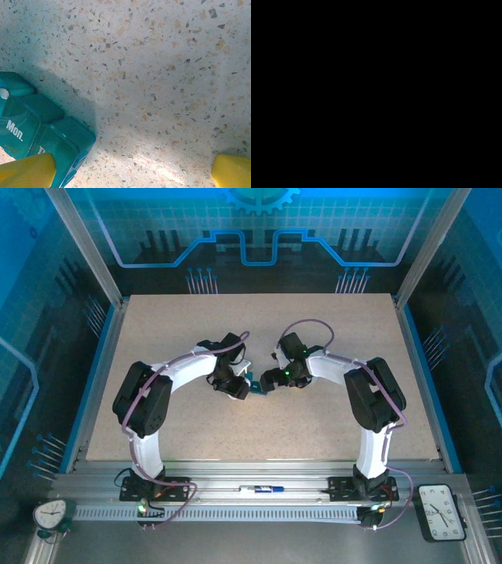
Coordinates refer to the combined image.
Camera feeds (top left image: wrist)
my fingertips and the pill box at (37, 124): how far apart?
62 mm.
